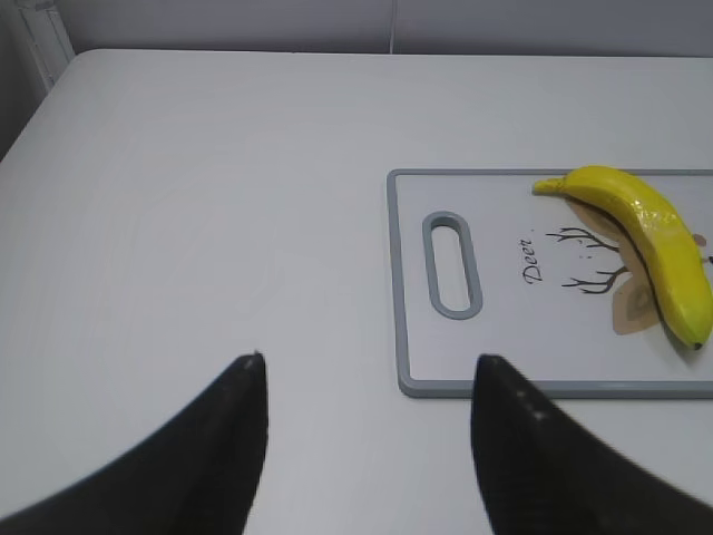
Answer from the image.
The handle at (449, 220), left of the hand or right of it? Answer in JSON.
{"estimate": "right"}
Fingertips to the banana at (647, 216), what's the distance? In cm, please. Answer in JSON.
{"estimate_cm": 38.4}
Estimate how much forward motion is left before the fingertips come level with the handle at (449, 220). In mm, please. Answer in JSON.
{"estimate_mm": 350}
